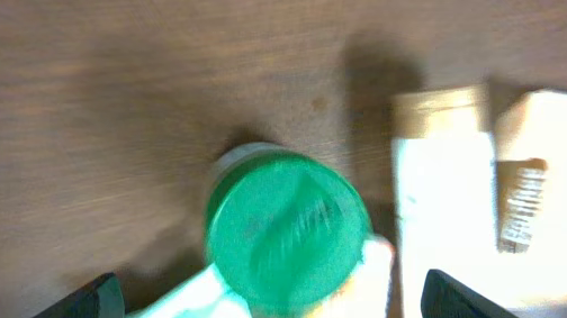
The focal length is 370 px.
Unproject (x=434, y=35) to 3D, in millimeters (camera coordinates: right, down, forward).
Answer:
(99, -81, 240)

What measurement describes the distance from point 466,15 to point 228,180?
20.2cm

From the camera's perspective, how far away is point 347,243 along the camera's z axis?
0.15 metres

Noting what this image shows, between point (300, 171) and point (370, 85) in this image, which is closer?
point (300, 171)

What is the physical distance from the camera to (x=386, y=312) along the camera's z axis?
0.26m

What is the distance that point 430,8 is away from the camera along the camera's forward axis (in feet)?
0.78

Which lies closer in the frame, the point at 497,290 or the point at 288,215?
the point at 288,215

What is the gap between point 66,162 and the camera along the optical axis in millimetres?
199

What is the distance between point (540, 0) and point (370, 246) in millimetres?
208

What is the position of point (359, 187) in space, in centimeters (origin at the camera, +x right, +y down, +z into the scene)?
(4.9, 1.8, 24.0)

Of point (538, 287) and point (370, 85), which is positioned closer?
point (370, 85)

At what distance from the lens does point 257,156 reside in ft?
0.52

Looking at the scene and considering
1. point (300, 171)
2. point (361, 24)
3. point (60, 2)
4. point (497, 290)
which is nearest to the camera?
point (300, 171)

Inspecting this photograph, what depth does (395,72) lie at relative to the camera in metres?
0.24

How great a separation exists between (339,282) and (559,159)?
0.20 metres

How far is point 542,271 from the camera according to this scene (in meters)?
0.27

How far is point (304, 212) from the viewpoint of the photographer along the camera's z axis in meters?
0.14

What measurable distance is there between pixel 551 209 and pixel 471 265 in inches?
3.45

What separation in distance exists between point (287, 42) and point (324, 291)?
0.470ft

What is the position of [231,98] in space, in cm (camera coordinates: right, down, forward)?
(-3.1, -3.6, 21.5)

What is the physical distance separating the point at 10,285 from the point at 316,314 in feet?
0.57

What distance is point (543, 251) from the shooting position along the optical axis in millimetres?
263

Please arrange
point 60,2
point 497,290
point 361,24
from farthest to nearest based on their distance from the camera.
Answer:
point 497,290 → point 361,24 → point 60,2
